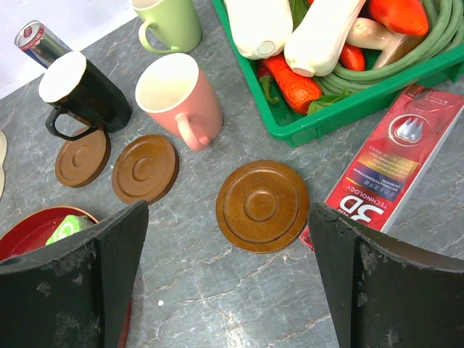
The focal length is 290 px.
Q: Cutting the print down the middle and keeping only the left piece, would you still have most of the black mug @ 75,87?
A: yes
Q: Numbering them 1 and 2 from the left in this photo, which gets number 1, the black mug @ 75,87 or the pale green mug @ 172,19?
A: the black mug
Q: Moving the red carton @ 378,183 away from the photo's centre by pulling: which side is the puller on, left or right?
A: right
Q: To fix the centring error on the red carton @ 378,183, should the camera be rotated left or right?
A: right
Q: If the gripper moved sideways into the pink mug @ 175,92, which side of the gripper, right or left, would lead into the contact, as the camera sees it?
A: left
